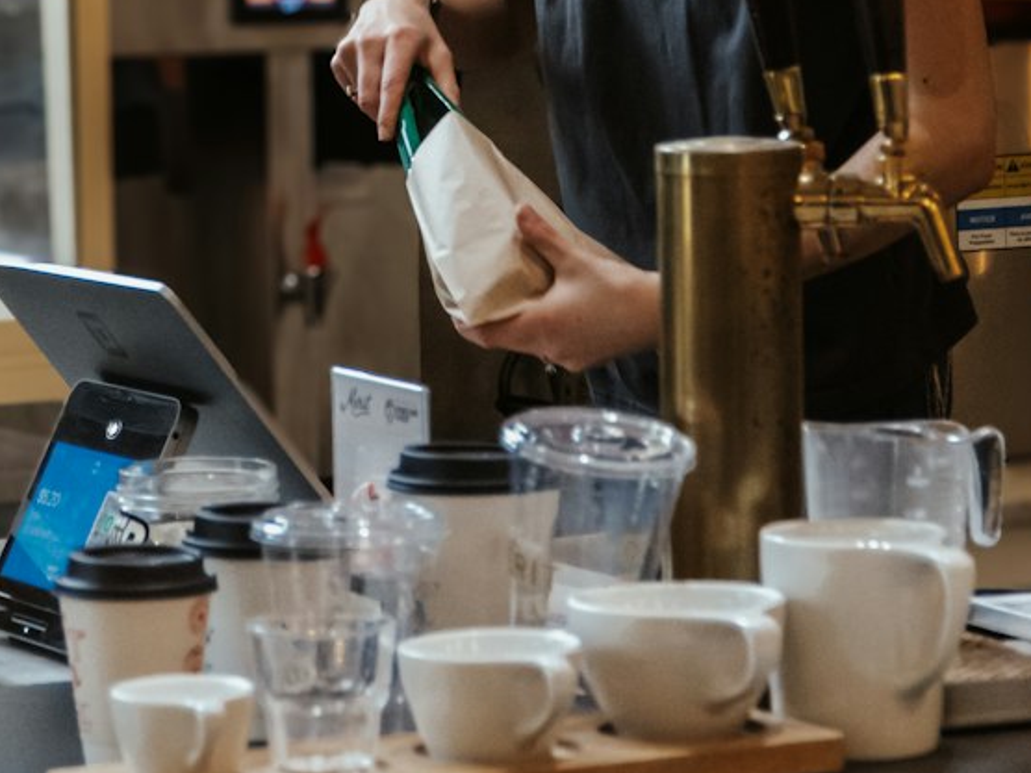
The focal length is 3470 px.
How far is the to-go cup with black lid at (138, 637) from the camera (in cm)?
153.8
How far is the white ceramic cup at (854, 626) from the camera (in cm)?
156.6
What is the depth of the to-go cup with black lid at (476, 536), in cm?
161.6
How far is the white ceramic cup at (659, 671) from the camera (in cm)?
152.1
